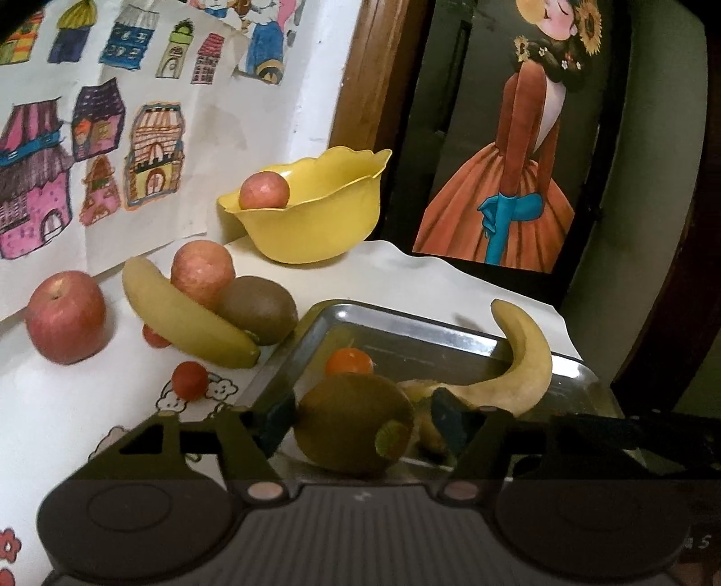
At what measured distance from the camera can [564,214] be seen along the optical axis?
93.6 cm

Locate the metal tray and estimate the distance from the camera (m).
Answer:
(406, 318), 0.316 m

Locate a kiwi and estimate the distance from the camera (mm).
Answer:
[354,424], 127 mm

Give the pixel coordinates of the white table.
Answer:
(72, 406)

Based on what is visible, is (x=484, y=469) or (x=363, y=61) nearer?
(x=484, y=469)

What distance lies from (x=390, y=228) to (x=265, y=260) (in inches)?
18.18

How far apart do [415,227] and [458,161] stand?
203 mm

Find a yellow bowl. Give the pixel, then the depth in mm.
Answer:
[316,217], 327 mm

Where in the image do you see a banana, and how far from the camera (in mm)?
[523, 361], 247 mm

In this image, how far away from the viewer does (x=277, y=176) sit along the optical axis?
39.0 centimetres

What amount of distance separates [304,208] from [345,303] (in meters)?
0.102

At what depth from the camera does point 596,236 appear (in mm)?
1226

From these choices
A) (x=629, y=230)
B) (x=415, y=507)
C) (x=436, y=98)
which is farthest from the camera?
(x=629, y=230)

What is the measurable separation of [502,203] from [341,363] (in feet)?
2.668

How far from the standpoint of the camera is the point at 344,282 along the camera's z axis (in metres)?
0.397

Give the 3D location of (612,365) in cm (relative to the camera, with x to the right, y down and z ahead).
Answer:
(90.0, 19.0, 95.1)

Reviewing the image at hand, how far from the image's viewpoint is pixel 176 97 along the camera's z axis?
238mm

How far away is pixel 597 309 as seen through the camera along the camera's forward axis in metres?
1.136

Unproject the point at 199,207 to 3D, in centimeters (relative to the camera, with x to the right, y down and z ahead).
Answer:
(-19.4, -12.5, 35.0)

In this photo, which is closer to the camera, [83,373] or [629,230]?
[83,373]

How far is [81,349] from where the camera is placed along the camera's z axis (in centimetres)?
16.7

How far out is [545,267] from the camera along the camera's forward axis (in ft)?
3.375

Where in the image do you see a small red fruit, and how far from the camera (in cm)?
(190,380), 18.2 cm
